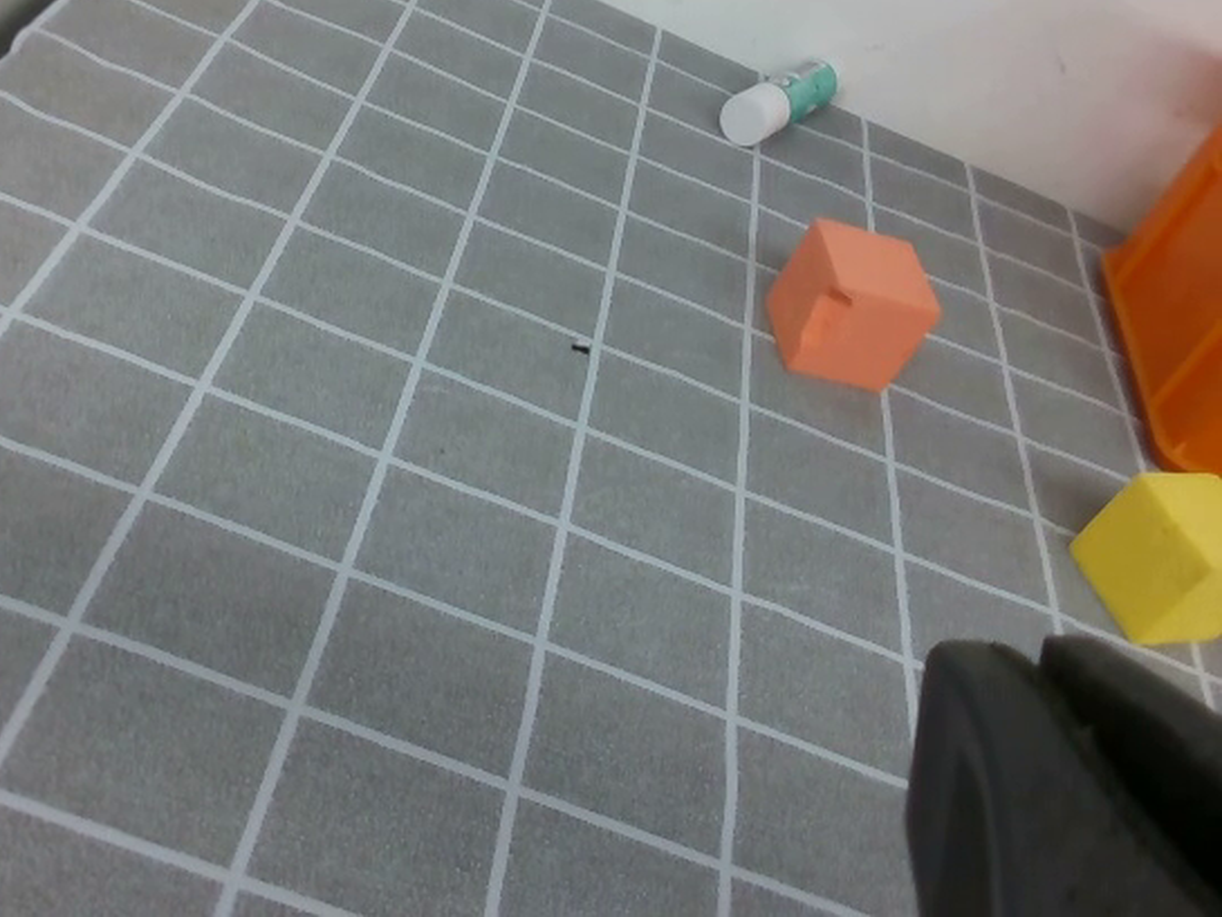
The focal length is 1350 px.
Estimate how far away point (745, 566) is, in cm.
35.8
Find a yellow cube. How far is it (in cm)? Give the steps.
Position in the image: (1149, 552)
Endpoints: (1146, 474), (1146, 642)
Apparent size = 642 - 474 = 168 px
True size ≈ 4.8 cm
Depth = focal length * true size / apparent size = 1350 * 4.8 / 168 = 38.6 cm
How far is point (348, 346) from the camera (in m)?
0.365
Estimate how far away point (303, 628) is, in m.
0.293
